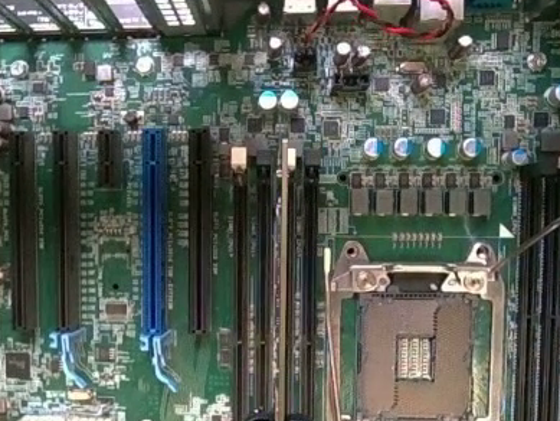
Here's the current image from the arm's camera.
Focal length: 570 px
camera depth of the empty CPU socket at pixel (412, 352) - 0.25 m
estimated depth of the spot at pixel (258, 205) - 0.25 m
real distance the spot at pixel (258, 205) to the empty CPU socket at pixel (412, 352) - 0.09 m
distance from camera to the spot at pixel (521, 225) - 0.25 m
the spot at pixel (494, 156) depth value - 0.26 m
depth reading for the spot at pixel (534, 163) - 0.25 m
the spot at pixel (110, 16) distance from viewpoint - 0.24 m
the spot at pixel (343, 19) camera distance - 0.25 m
